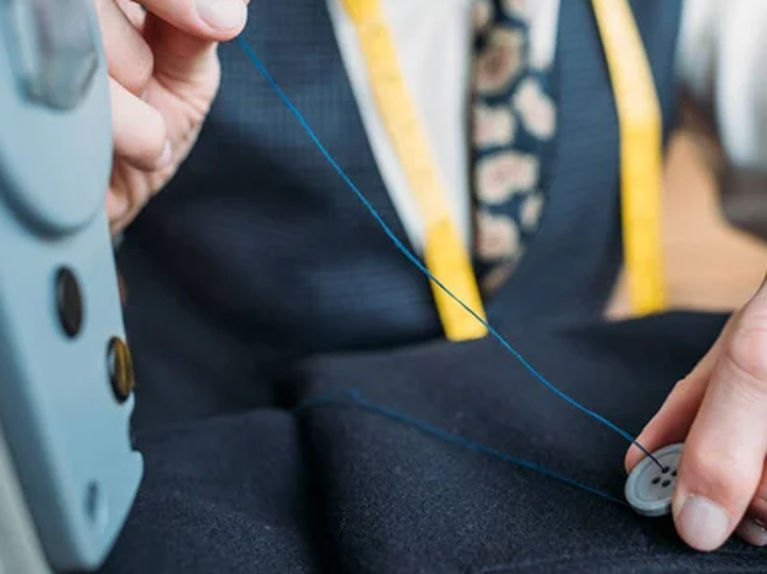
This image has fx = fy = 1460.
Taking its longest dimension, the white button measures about 0.8 inches.
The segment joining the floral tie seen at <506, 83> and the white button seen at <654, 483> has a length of 12.1 inches.
